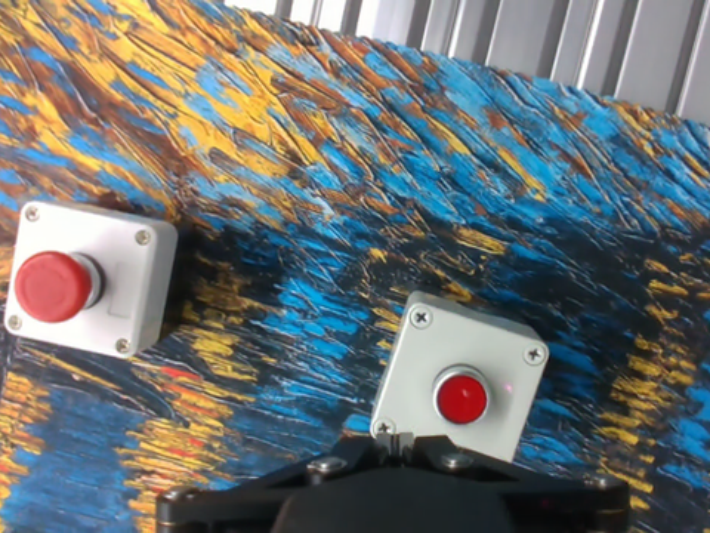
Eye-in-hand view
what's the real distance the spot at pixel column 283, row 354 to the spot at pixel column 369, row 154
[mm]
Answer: about 135 millimeters
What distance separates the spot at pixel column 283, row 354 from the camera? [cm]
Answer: about 42.3 centimeters
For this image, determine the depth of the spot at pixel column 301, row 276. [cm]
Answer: about 41.7 centimeters
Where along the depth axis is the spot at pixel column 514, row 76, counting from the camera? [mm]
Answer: about 393 millimeters
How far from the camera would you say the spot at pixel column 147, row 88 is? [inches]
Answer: about 16.2 inches
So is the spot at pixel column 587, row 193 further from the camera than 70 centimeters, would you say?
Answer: no
